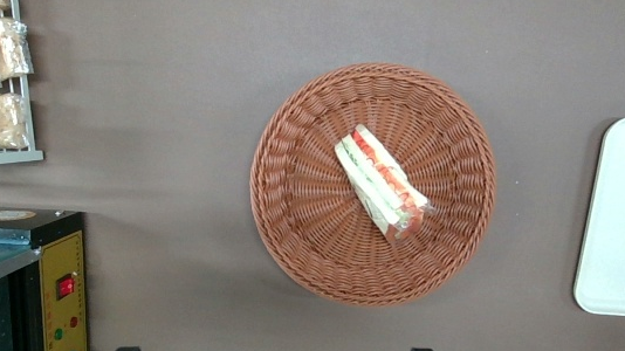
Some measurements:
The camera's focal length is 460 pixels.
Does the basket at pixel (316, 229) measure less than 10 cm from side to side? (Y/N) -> N
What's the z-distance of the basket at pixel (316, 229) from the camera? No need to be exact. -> 59 cm
